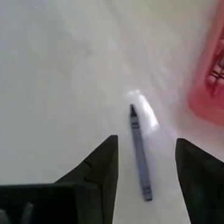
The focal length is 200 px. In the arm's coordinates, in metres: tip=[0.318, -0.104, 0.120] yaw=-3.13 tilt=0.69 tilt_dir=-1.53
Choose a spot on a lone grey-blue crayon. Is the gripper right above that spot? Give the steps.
Lone grey-blue crayon: pixel (140, 152)
Where the gripper would land: (140, 164)
Offset right in the image ≈ 0.000 m
Offset up in the image ≈ 0.013 m
Image right, in the arm's axes = (cos(yaw), sin(yaw)) = (cos(-3.13), sin(-3.13)) = (-1.000, -0.012)
Image up, in the arm's axes = (-sin(yaw), cos(yaw)) = (0.012, -1.000)
Move = offset right × image right + offset up × image up = 0.000 × (-1.000, -0.012) + 0.013 × (0.012, -1.000) = (0.000, -0.013) m
Goal = tip + move = (0.318, -0.104) + (0.000, -0.013) = (0.318, -0.117) m
Length of the move = √(0.000² + (-0.013)²) = 0.013 m
Lined up (within 0.02 m)? 0.013 < 0.02, so yes
